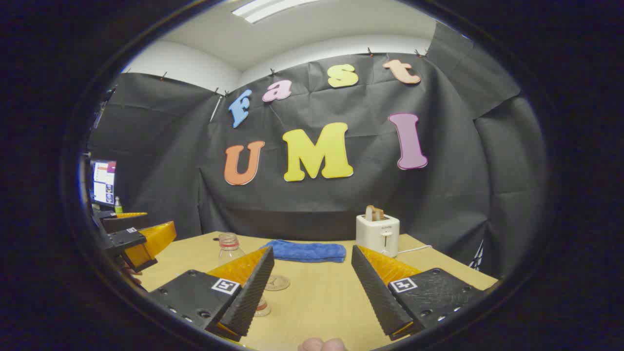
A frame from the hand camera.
Query: Roughly how far is the spot at pixel (402, 93) from the coaster seen at (277, 282) in the actual scene? Answer in a sentence.
Result: In the real scene, the spot at pixel (402, 93) and the coaster seen at (277, 282) are separated by 45.7 inches, point to point.
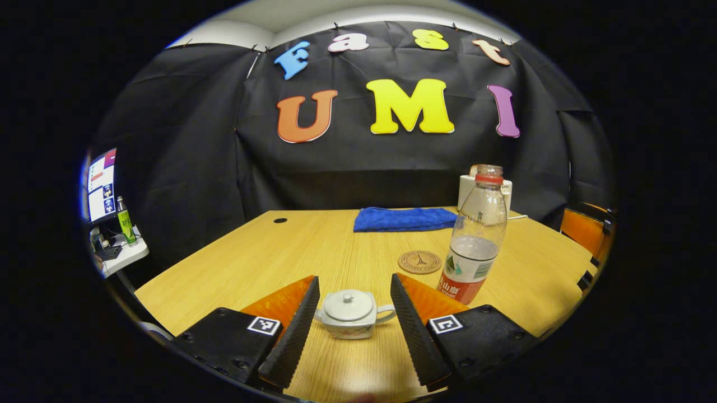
Query: Roughly how far is the spot at pixel (362, 287) from the wooden table seen at (252, 262) in the actual scene? Answer in a sentence.
Result: In the real scene, the spot at pixel (362, 287) and the wooden table seen at (252, 262) are separated by 9.6 inches, point to point.
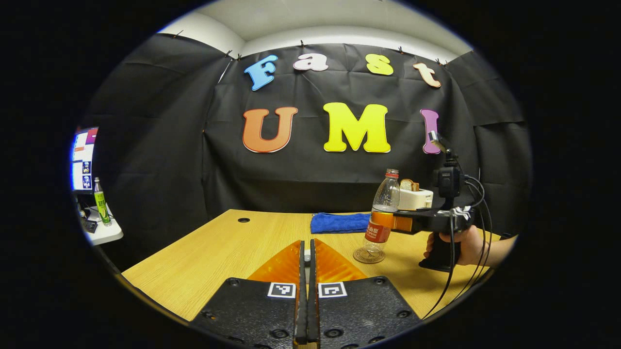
Query: Roughly how far is the table seen at (219, 252) from the coaster seen at (369, 256) in the actual scene? Answer in a sentence.
Result: In the real scene, the table seen at (219, 252) and the coaster seen at (369, 256) are separated by 16.0 inches, point to point.
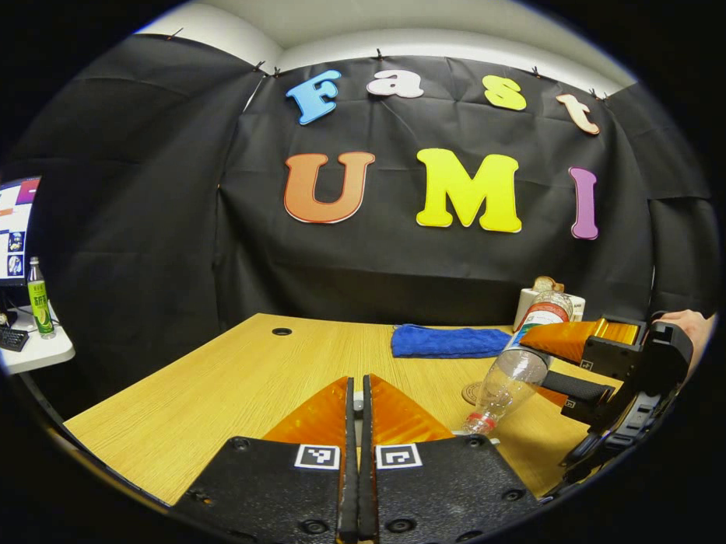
Query: Roughly how far is the blue cloth seen at (449, 341) from the coaster seen at (471, 393) in the actual scene? Answer in a sentence.
Result: In the real scene, the blue cloth seen at (449, 341) and the coaster seen at (471, 393) are separated by 8.0 inches, point to point.
